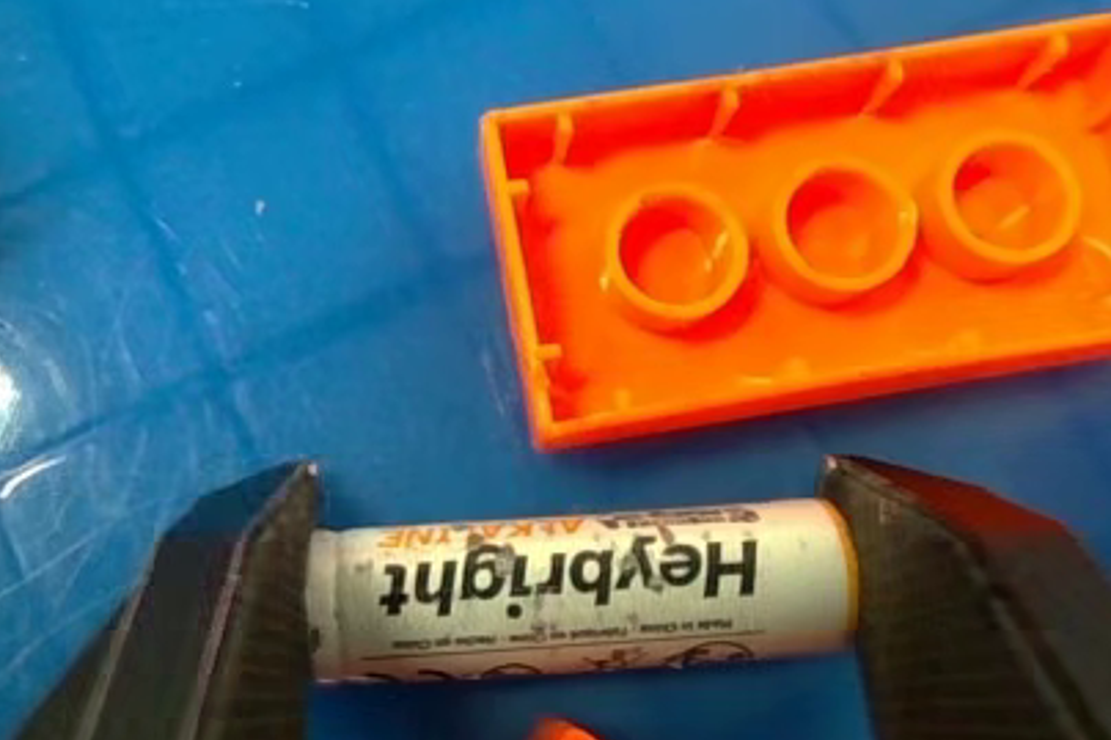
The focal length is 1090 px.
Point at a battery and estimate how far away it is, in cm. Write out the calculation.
Position in the image: (581, 601)
Endpoints: (576, 516), (586, 670)
Apparent span = √((586 - 576)² + (670 - 516)²) = 154 px
Real span ≈ 1.4 cm
Distance from the camera = focal length · real span / apparent span = 1090 · 1.4 / 154 = 9.9 cm
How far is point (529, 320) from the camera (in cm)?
10.1
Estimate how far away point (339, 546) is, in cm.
9.4
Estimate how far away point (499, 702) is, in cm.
10.7
